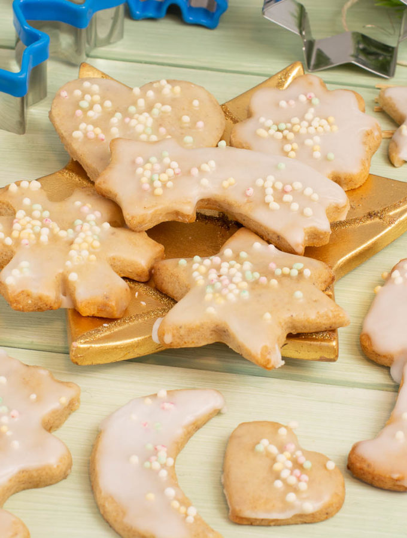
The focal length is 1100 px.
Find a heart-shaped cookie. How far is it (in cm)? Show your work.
Position in the image: (132, 116)
Endpoints: (51, 120), (222, 112)
Size in pixels = √((222 − 51)² + (120 − 112)²) = 171 px
True size ≈ 6.1 cm
Distance from the camera = focal length × true size ÷ size in pixels = 1100 × 6.1 ÷ 171 = 39.2 cm
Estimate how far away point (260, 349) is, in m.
0.327
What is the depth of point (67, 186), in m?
0.382
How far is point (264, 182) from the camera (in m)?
0.361
